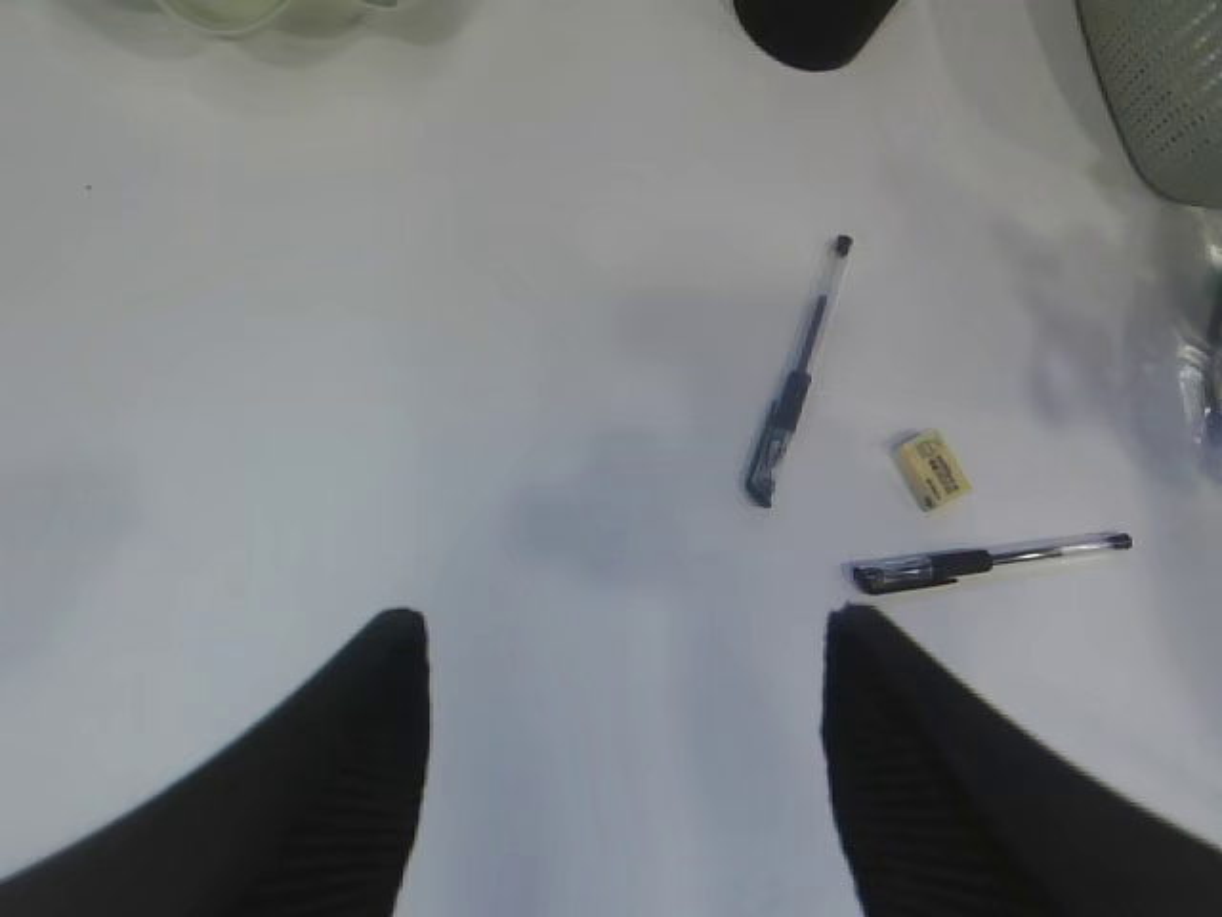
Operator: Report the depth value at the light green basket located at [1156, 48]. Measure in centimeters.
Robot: Approx. 51.7 cm
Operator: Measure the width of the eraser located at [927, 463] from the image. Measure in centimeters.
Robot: Approx. 2.4 cm
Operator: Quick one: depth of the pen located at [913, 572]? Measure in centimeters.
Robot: Approx. 41.4 cm
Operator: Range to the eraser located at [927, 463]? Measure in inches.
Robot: Approx. 16.9 in
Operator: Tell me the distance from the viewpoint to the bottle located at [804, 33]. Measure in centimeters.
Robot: Approx. 48.3 cm
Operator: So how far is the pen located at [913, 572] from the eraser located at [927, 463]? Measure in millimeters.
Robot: Approx. 51 mm
